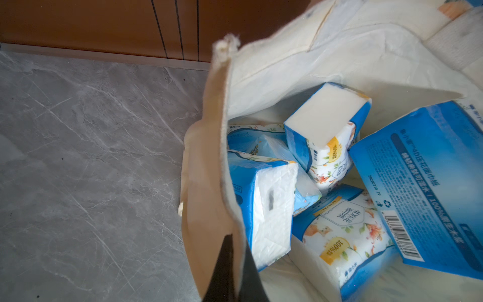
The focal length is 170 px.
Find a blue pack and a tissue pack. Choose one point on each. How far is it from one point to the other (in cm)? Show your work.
Blue pack: at (418, 161), depth ≈ 16.1 cm
Tissue pack: at (264, 177), depth ≈ 15.2 cm
Offset in the image plane ≈ 15.0 cm
Depth offset = 16.1 - 15.2 = 0.9 cm
Total distance = √(offset in the image plane² + depth offset²) = √(15.0² + 0.9²) = 15.0 cm
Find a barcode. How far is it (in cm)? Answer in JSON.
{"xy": [405, 243], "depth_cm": 18.8}
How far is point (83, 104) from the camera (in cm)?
33.0
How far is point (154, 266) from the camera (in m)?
0.301
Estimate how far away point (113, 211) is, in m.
0.305
